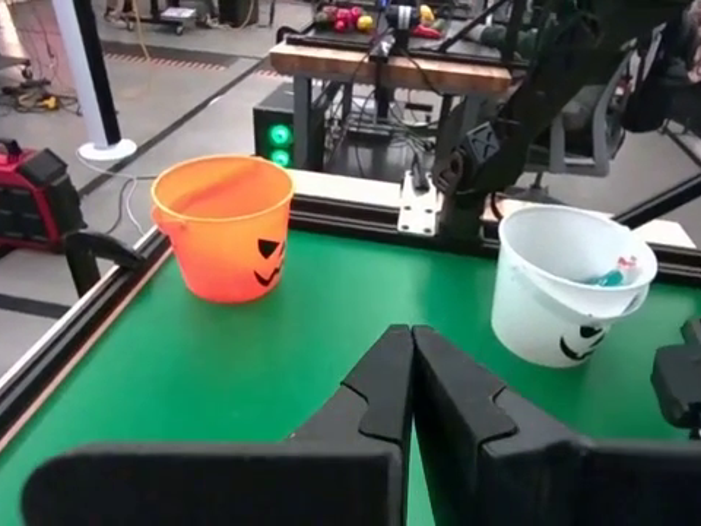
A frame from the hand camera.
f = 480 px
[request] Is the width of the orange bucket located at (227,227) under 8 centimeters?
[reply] No
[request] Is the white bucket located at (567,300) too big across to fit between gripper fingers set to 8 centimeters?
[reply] Yes
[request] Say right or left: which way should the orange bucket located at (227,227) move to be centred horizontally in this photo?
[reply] Right
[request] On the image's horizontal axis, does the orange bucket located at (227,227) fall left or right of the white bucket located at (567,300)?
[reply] Left
